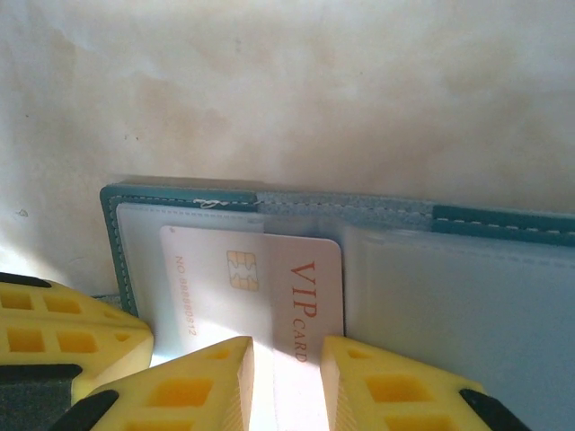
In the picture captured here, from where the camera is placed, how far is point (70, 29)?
10.3cm

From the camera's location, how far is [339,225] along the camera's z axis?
8.1 cm

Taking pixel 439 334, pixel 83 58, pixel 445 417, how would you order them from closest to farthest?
pixel 445 417 → pixel 439 334 → pixel 83 58

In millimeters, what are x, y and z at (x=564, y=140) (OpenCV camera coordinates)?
(50, -14, 63)

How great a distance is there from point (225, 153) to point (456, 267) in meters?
0.062

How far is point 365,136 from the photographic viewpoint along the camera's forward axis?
0.078 meters

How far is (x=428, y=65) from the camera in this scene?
0.224ft

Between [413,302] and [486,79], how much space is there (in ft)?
0.154

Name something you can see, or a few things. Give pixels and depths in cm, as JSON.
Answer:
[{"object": "teal card holder", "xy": [503, 223], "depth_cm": 6.8}]

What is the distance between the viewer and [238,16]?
8.1 centimetres

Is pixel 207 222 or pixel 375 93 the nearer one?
pixel 375 93

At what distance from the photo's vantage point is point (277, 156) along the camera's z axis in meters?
0.088

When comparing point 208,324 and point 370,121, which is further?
point 208,324

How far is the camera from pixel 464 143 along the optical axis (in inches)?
2.75

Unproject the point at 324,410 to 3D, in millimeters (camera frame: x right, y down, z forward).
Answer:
(10, 54, 99)

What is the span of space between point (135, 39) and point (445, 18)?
0.078 meters

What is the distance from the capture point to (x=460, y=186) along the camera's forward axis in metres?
0.072
